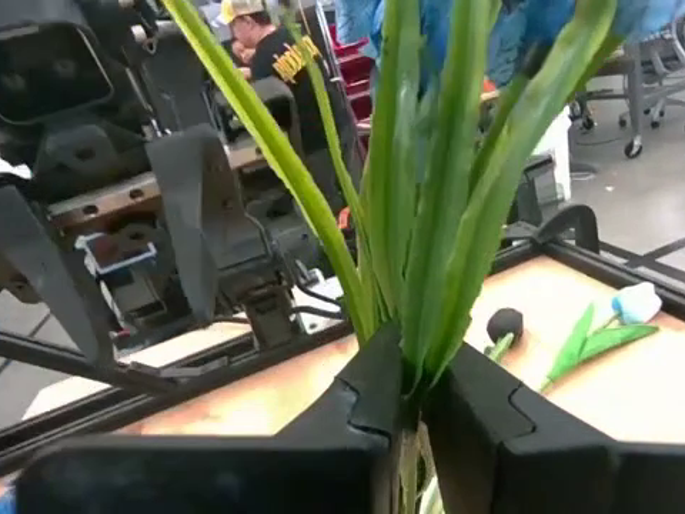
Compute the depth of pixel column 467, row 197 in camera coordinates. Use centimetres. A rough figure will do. The depth is 8 cm.
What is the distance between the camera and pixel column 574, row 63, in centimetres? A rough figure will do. It's about 8 cm away.
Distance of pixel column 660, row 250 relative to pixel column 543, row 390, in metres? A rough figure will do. Somewhere around 2.10 m.
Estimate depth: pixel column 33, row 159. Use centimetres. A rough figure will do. 20 cm, roughly.
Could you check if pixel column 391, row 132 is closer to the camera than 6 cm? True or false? False
